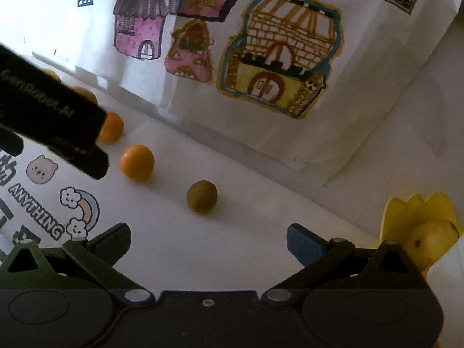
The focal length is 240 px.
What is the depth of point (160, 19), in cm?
18.4
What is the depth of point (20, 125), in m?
0.073
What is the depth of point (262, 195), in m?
0.242
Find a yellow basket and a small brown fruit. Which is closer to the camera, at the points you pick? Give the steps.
Yellow basket: pixel (399, 213), depth ~ 13.5 cm
Small brown fruit: pixel (201, 196), depth ~ 20.8 cm
Comparison: 13.5 < 20.8
Closer to the camera: yellow basket
